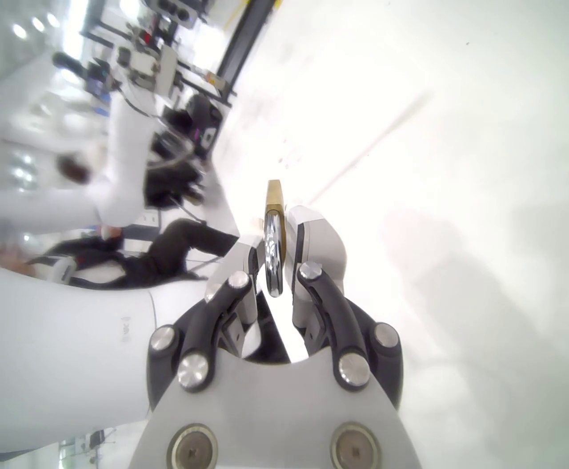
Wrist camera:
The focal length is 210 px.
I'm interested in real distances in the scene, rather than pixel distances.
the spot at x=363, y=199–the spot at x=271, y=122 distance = 26.5 cm
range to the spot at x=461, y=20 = 18.6 cm
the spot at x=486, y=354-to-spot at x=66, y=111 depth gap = 332.7 cm
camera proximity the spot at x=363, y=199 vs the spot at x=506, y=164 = the spot at x=506, y=164
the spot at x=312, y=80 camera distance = 34.1 cm
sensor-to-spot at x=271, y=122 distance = 41.4 cm
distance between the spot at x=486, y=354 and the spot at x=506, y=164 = 14.5 cm
